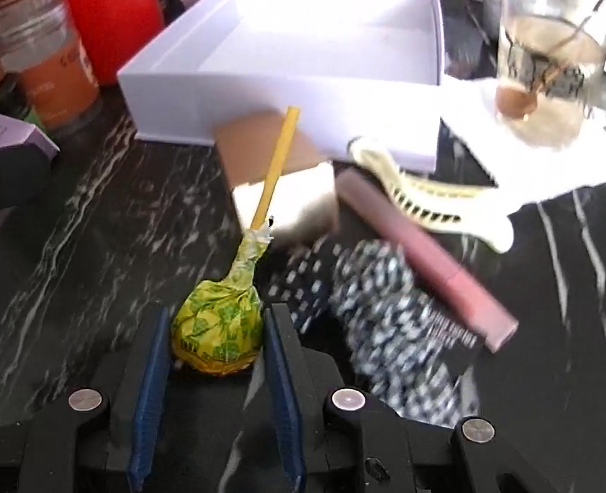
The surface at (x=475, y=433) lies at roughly 7.3 cm from the camera.
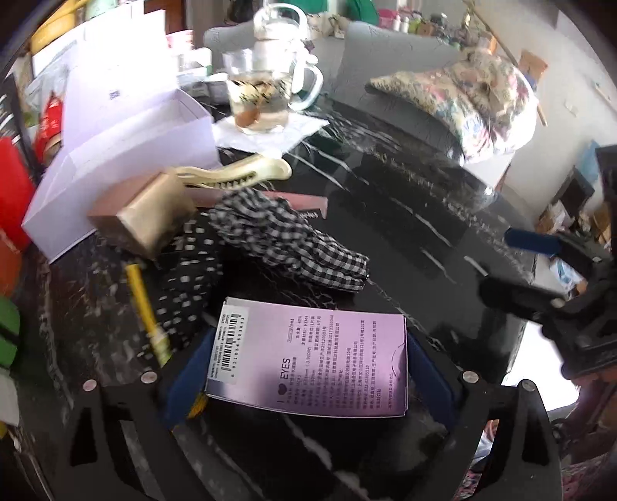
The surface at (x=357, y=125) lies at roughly 30.3 cm from the camera.
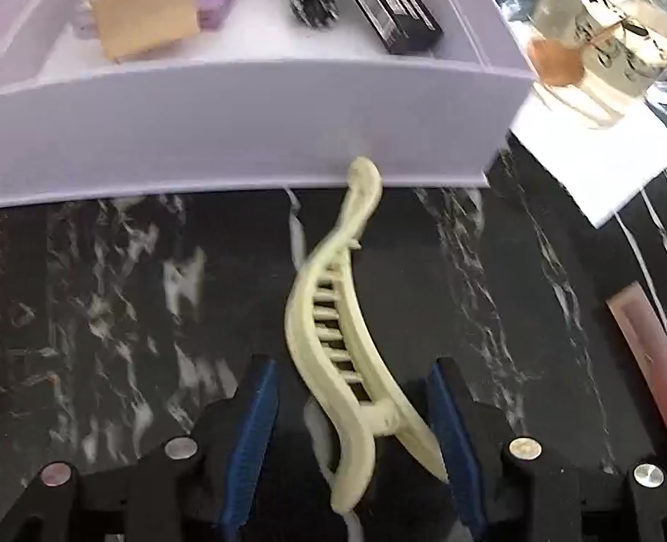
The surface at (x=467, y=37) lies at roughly 16.1 cm from the camera.
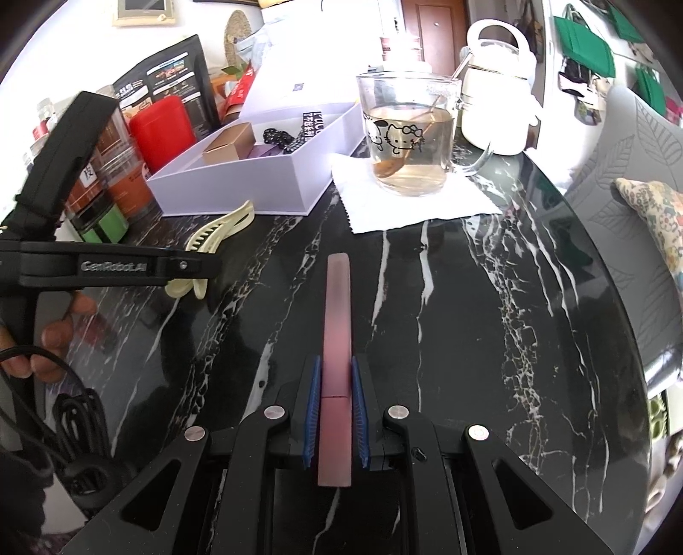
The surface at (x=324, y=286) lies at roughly 16.9 cm from the camera.
